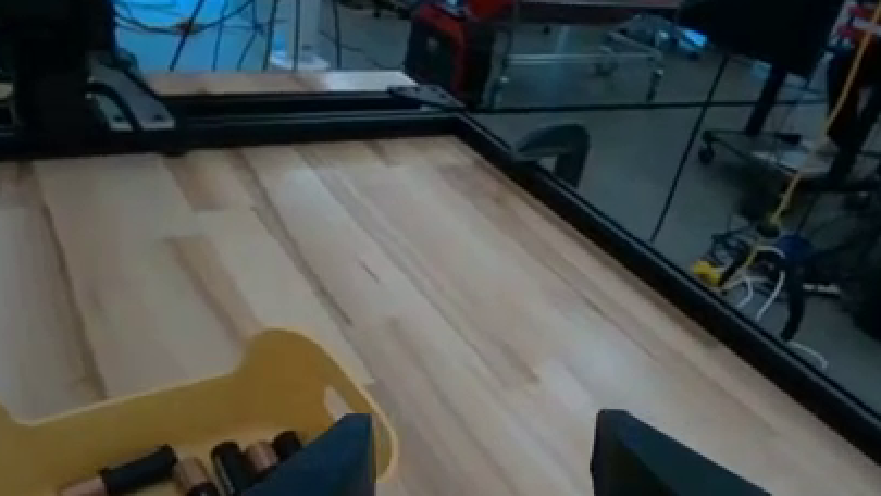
- Which vertical image direction gets the gripper out of the way of the yellow tray @ (3, 460)?
A. down
B. up
- B
- Left or right in the image: which way should the yellow tray @ (3, 460) be moved to line up with the gripper?
A. left
B. right
- B
